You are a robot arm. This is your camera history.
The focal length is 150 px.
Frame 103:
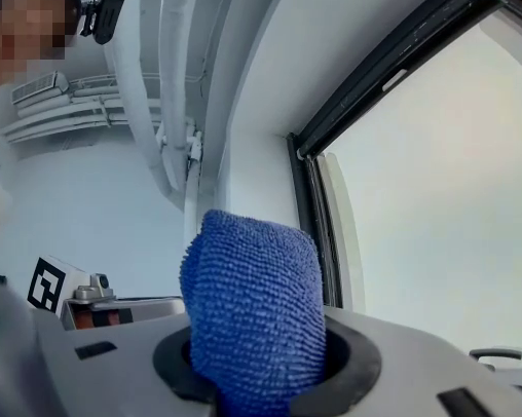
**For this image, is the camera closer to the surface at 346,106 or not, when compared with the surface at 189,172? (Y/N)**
Y

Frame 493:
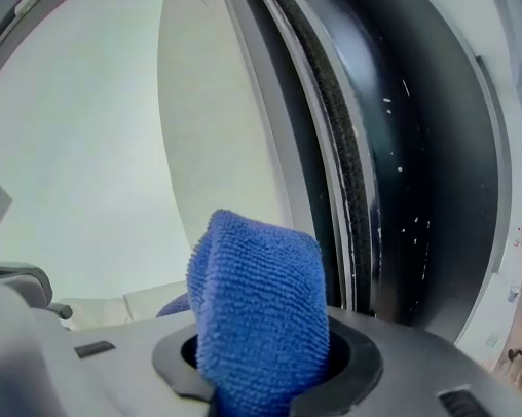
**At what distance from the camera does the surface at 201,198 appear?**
131 mm

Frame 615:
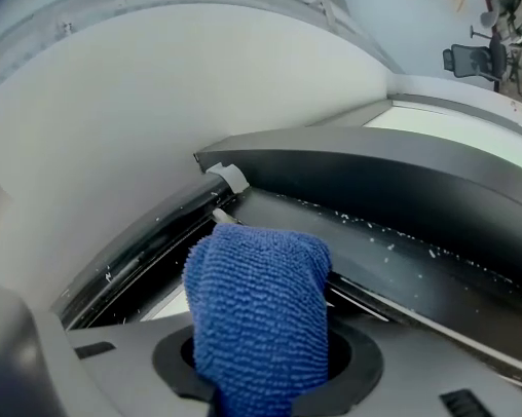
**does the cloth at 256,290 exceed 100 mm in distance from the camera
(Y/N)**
N

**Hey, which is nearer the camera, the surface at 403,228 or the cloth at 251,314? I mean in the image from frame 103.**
the cloth at 251,314

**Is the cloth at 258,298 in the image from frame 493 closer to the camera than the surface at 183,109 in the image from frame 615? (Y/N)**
Y

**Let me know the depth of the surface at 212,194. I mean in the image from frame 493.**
132 mm

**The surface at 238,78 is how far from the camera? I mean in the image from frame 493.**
121 mm

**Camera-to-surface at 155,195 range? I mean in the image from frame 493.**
127 mm

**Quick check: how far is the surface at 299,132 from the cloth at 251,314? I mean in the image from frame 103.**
735 mm

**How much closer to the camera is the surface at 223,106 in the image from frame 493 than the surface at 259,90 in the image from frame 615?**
149 mm

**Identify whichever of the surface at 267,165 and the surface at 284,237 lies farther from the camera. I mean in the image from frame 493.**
the surface at 267,165

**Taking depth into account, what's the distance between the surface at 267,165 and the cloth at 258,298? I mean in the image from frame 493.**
107 mm

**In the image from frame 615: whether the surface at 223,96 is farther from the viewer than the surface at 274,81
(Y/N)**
N

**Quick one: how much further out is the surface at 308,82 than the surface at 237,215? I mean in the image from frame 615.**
234 mm

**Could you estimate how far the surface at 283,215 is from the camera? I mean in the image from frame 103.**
544 mm

